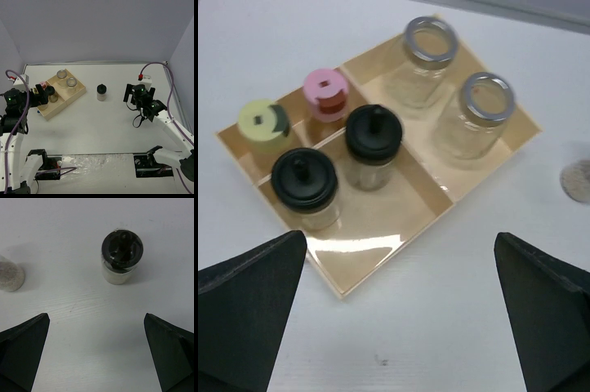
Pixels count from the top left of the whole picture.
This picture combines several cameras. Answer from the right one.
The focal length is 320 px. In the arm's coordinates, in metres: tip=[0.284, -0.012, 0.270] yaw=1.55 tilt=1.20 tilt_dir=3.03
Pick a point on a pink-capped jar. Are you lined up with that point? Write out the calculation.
Pink-capped jar: at (326, 91)
Where the gripper would land, going straight down: (361, 278)
Gap right in the picture ~ -0.054 m
Gap up in the picture ~ 0.181 m
Picture right, in the arm's axes = (cos(yaw), sin(yaw)) = (cos(1.55), sin(1.55)) = (0.021, 1.000)
Picture up, in the arm's axes = (-sin(yaw), cos(yaw)) = (-1.000, 0.021)
Move = gap right * picture right + gap up * picture up = -0.054 * (0.021, 1.000) + 0.181 * (-1.000, 0.021) = (-0.182, -0.050) m
Target = tip + move = (0.284, -0.012) + (-0.182, -0.050) = (0.102, -0.062) m
Distance to move = sqrt((-0.182)**2 + (-0.050)**2) = 0.189 m
Lined up (within 0.02 m)? 0.189 >= 0.02, so no
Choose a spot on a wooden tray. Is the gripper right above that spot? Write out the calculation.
Wooden tray: at (362, 238)
Where the gripper would land, going straight down: (361, 278)
Gap right in the picture ~ -0.002 m
Gap up in the picture ~ 0.050 m
Picture right, in the arm's axes = (cos(yaw), sin(yaw)) = (cos(1.55), sin(1.55)) = (0.021, 1.000)
Picture up, in the arm's axes = (-sin(yaw), cos(yaw)) = (-1.000, 0.021)
Move = gap right * picture right + gap up * picture up = -0.002 * (0.021, 1.000) + 0.050 * (-1.000, 0.021) = (-0.050, -0.001) m
Target = tip + move = (0.284, -0.012) + (-0.050, -0.001) = (0.234, -0.013) m
Distance to move = sqrt((-0.050)**2 + (-0.001)**2) = 0.050 m
Lined up (within 0.02 m)? 0.050 >= 0.02, so no
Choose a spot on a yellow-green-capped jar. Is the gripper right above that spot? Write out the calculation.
Yellow-green-capped jar: at (263, 122)
Where the gripper would land, going straight down: (361, 278)
Gap right in the picture ~ -0.110 m
Gap up in the picture ~ 0.138 m
Picture right, in the arm's axes = (cos(yaw), sin(yaw)) = (cos(1.55), sin(1.55)) = (0.021, 1.000)
Picture up, in the arm's axes = (-sin(yaw), cos(yaw)) = (-1.000, 0.021)
Move = gap right * picture right + gap up * picture up = -0.110 * (0.021, 1.000) + 0.138 * (-1.000, 0.021) = (-0.140, -0.107) m
Target = tip + move = (0.284, -0.012) + (-0.140, -0.107) = (0.144, -0.119) m
Distance to move = sqrt((-0.140)**2 + (-0.107)**2) = 0.176 m
Lined up (within 0.02 m)? 0.176 >= 0.02, so no
